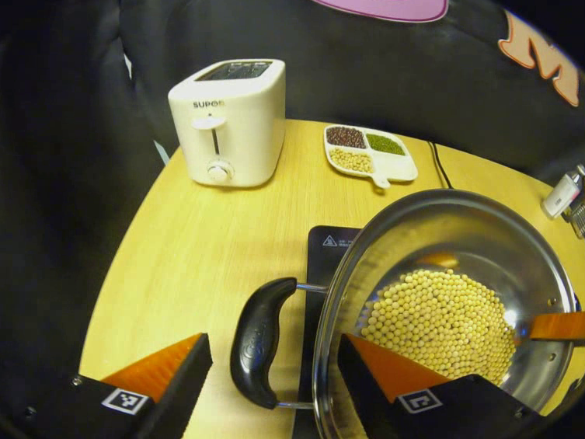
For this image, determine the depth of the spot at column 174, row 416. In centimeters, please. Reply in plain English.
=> Estimated at 6 centimeters.
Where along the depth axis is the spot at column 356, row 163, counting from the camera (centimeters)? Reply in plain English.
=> 38 centimeters, roughly.
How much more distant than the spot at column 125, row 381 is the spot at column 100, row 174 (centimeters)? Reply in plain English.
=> Something like 34 centimeters.
